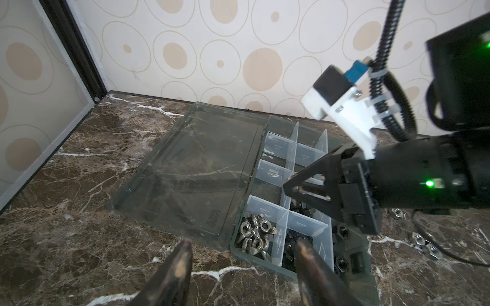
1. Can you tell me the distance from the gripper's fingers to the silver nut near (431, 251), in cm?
43.2 cm
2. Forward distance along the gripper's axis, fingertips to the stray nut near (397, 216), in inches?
7.5 in
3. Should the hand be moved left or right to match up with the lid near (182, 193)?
left
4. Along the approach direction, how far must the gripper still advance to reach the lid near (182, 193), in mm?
183 mm
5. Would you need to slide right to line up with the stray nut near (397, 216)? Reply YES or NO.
YES
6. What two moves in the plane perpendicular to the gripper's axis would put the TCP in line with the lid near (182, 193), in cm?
10.9 cm to the left / 11.6 cm down
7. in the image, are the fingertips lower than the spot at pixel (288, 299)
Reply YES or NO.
NO
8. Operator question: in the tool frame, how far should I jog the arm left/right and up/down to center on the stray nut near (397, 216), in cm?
31.1 cm to the right / 17.7 cm down
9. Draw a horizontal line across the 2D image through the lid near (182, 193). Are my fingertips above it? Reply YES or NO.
NO
